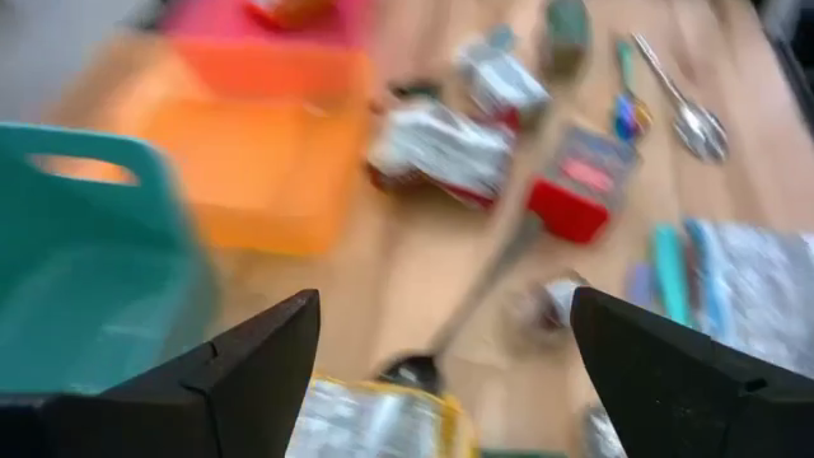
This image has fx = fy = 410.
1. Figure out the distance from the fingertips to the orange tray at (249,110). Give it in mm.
about 391 mm
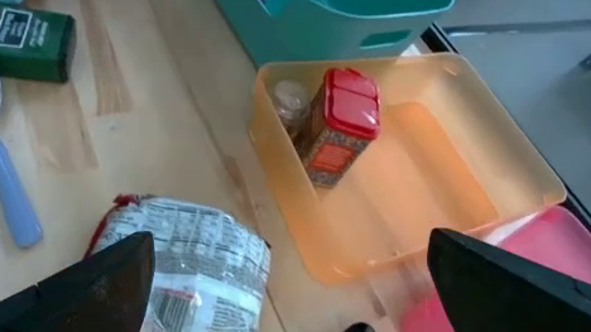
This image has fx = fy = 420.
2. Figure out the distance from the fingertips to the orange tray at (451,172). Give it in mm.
about 382 mm
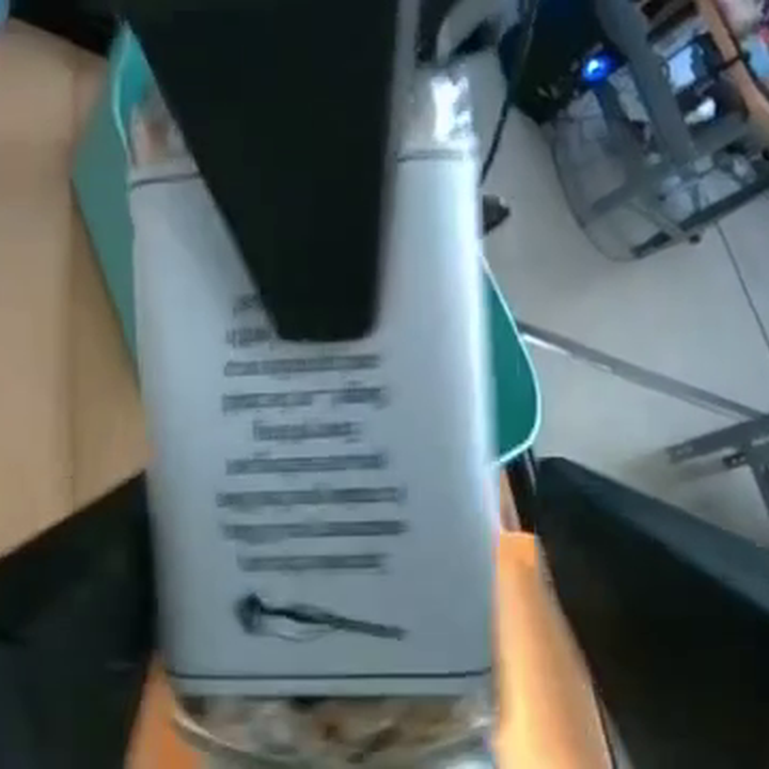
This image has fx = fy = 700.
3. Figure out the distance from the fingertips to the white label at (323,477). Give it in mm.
about 29 mm
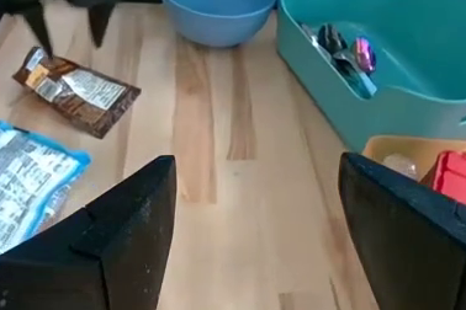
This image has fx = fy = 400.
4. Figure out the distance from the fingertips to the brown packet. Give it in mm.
about 361 mm
